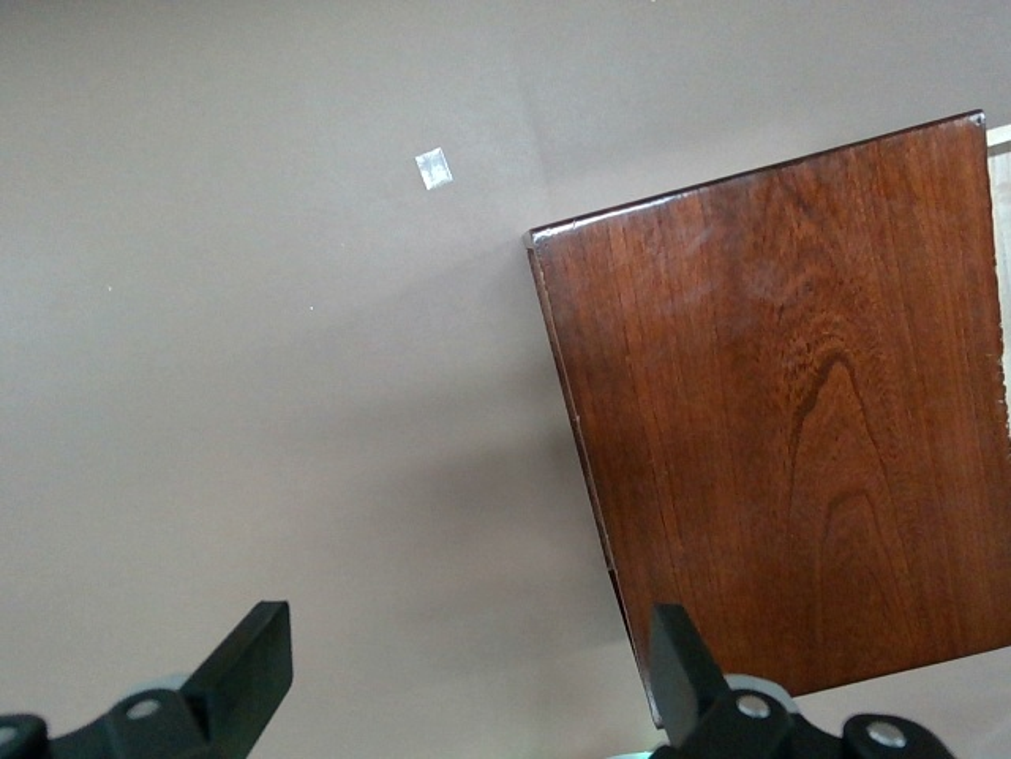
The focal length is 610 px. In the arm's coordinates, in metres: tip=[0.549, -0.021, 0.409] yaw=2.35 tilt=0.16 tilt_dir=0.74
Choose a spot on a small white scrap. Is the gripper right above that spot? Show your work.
Small white scrap: at (433, 166)
Spot straight below the gripper: (500, 347)
Gap right in the image ~ -0.053 m
Gap up in the image ~ 0.156 m
Image right, in the arm's axes = (cos(yaw), sin(yaw)) = (cos(2.35), sin(2.35)) = (-0.703, 0.711)
Image up, in the arm's axes = (-sin(yaw), cos(yaw)) = (-0.711, -0.703)
Move = gap right * image right + gap up * image up = -0.053 * (-0.703, 0.711) + 0.156 * (-0.711, -0.703) = (-0.074, -0.147) m
Goal = tip + move = (0.549, -0.021) + (-0.074, -0.147) = (0.475, -0.168) m
Distance to move = sqrt((-0.074)**2 + (-0.147)**2) = 0.165 m
Lined up (within 0.02 m)? 0.165 >= 0.02, so no
